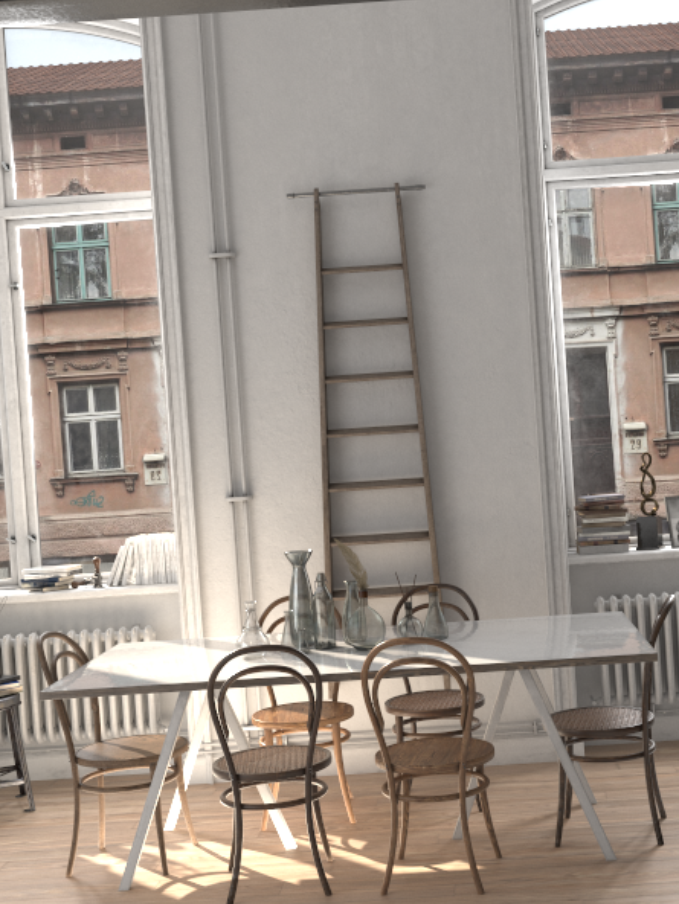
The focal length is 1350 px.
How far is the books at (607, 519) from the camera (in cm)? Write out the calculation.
Edge pixels: (580, 520), (628, 519)
True size ≈ 23.8 cm
Size in the image = √((628 − 580)² + (520 − 519)²) = 48 px
Depth = focal length × true size ÷ size in the image = 1350 × 23.8 ÷ 48 = 669.4 cm
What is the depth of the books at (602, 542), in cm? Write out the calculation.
Edge pixels: (576, 541), (630, 542)
True size ≈ 26.7 cm
Size in the image = √((630 − 576)² + (542 − 541)²) = 54 px
Depth = focal length × true size ÷ size in the image = 1350 × 26.7 ÷ 54 = 667.5 cm
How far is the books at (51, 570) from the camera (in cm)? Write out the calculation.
Edge pixels: (20, 574), (82, 568)
True size ≈ 31.3 cm
Size in the image = √((82 − 20)² + (574 − 568)²) = 62 px
Depth = focal length × true size ÷ size in the image = 1350 × 31.3 ÷ 62 = 681.5 cm
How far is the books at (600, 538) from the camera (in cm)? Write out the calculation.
Edge pixels: (577, 539), (629, 538)
True size ≈ 26.5 cm
Size in the image = √((629 − 577)² + (539 − 538)²) = 52 px
Depth = focal length × true size ÷ size in the image = 1350 × 26.5 ÷ 52 = 688.0 cm
